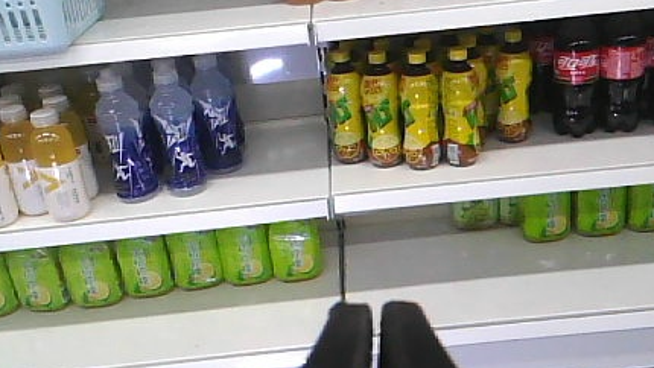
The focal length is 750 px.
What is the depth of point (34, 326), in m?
1.423
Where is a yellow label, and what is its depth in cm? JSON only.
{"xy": [514, 70], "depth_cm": 131.1}
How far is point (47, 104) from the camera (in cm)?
123.4
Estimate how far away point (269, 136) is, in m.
1.504
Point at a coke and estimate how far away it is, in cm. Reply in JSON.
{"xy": [575, 47], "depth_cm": 130.3}
